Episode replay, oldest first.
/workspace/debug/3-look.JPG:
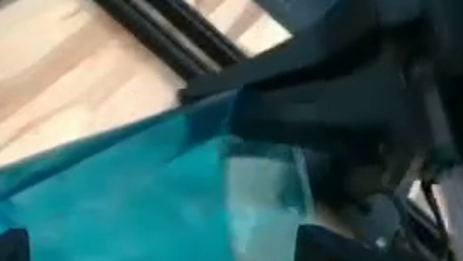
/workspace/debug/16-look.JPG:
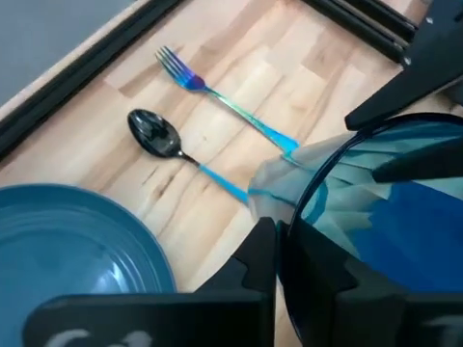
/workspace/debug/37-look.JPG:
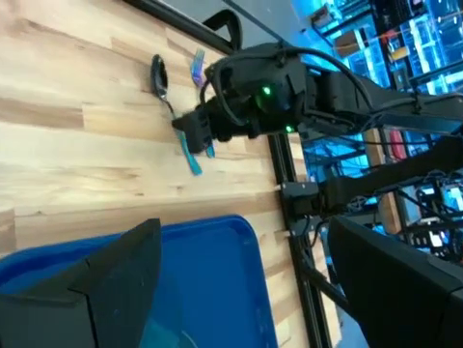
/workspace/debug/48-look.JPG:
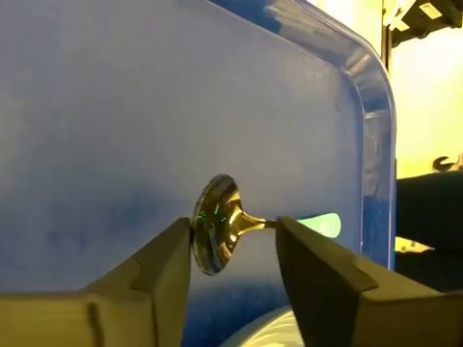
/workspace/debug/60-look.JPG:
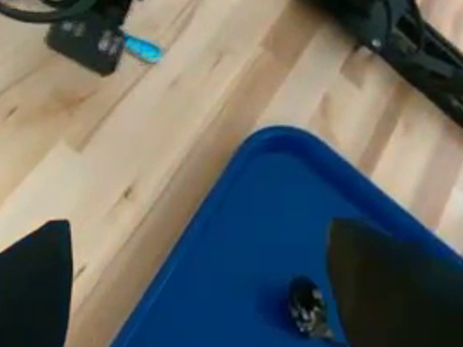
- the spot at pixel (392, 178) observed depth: 24.3in.
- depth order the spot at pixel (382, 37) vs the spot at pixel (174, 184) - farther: The spot at pixel (382, 37).
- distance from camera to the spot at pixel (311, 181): 22.3in.
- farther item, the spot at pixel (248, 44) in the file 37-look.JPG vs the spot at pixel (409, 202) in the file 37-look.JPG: The spot at pixel (248, 44) in the file 37-look.JPG.
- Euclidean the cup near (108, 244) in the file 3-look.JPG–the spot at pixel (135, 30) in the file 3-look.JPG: 16.9in.
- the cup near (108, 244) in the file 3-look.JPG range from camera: 6.5in.
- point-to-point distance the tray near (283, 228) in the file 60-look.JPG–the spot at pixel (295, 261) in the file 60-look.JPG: 1.2in.
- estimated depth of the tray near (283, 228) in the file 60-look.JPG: 21.1in.
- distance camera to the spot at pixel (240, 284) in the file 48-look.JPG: 7.9in.
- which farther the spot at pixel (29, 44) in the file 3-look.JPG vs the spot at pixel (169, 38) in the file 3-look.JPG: The spot at pixel (169, 38) in the file 3-look.JPG.
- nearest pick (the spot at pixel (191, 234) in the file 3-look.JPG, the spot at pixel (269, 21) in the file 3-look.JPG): The spot at pixel (191, 234) in the file 3-look.JPG.
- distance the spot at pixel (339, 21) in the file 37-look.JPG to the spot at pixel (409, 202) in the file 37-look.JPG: 126.4in.
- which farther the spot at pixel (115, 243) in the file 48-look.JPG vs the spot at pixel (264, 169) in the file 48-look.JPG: The spot at pixel (264, 169) in the file 48-look.JPG.
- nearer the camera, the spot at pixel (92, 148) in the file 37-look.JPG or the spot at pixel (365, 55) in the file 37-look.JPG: The spot at pixel (92, 148) in the file 37-look.JPG.
